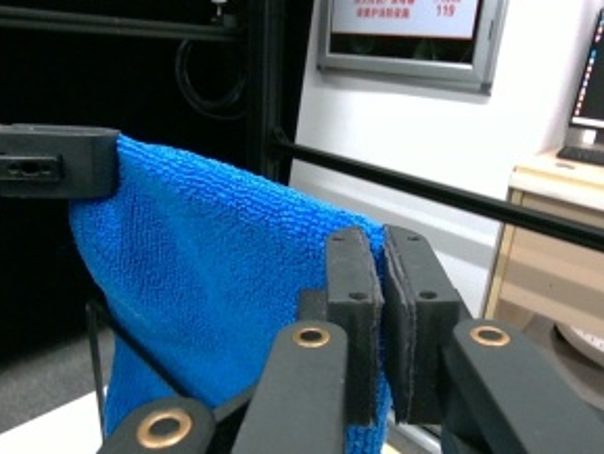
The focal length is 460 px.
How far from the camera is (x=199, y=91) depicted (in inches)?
56.45

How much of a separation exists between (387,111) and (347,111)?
6.45 inches

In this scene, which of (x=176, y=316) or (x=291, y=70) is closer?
(x=176, y=316)

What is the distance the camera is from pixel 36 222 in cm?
132.6

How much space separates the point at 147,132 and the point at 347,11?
2.403 ft

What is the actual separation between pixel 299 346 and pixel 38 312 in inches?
62.38

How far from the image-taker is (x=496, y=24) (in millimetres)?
1128

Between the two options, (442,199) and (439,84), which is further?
(439,84)

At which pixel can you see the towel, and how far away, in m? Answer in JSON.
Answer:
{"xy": [205, 277], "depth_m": 0.169}

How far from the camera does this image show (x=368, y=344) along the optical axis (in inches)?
3.01

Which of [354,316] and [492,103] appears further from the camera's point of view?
[492,103]

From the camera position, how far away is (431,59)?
1284mm

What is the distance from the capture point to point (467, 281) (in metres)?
1.387

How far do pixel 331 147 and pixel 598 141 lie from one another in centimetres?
88.3

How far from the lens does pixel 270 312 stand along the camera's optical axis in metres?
0.144

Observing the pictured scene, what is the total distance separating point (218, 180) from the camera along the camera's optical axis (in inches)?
6.12

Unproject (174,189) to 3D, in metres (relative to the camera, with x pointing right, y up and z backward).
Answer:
(-0.045, 0.013, -0.166)

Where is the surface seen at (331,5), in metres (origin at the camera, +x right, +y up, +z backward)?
(0.098, 0.726, -1.491)
